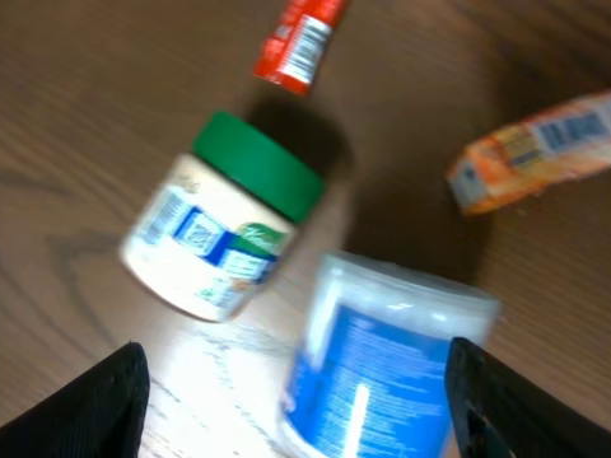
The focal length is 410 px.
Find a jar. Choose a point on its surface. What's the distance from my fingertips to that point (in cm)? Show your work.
Where the fingertips would meet: at (289, 378), depth ≈ 9.5 cm
Jar: at (236, 197), depth ≈ 17.5 cm
Forward = object depth - fingertip depth = 17.5 - 9.5 = 8.0 cm
Right of the fingertips ≈ -2.3 cm
Down from the fingertips ≈ -4.7 cm
Distance = √(forward² + right² + down²) = √(8.0² + (-2.3)² + (-4.7)²) = 9.6 cm
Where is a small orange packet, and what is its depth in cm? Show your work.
Pixel: (287, 65)
Edges: (276, 28), (323, 48)
Apparent span = √((323 - 276)² + (48 - 28)²) = 51 px
Physical span ≈ 3.0 cm
Distance = focal length · physical span / apparent span = 410 · 3.0 / 51 = 24.1 cm
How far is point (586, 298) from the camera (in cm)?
21.6
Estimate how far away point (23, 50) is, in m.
0.258
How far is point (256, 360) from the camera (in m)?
0.235
